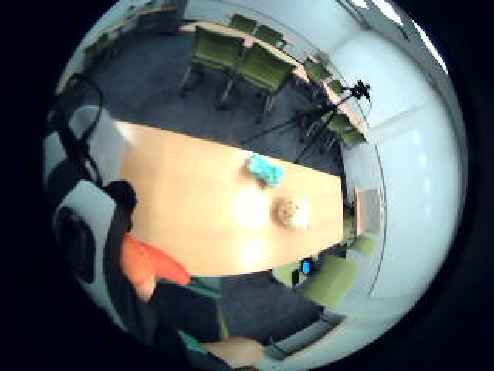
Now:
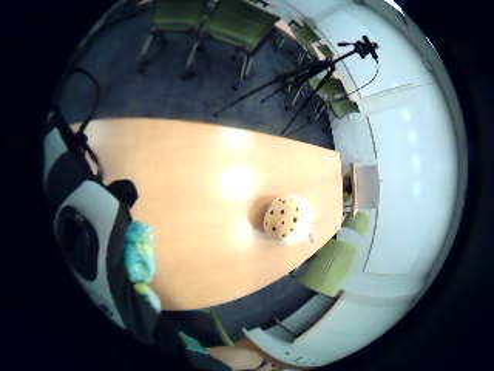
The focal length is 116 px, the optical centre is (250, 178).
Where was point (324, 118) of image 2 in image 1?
[337, 149]
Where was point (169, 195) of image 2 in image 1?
[229, 186]
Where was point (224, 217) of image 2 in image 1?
[255, 204]
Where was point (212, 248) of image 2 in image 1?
[245, 221]
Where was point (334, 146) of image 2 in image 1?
[344, 174]
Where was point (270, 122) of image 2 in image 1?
[287, 152]
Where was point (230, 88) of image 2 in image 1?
[256, 122]
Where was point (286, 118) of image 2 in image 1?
[300, 148]
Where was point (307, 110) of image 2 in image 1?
[319, 142]
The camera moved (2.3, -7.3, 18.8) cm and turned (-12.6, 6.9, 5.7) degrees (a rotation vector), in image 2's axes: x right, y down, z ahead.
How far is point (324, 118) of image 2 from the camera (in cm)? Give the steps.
In image 1: (337, 149)
Lens distortion: too large to triangulate
Depth ≈ 182.2 cm
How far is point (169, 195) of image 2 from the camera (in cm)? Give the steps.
In image 1: (229, 186)
Lens distortion: too large to triangulate
Depth ≈ 16.9 cm
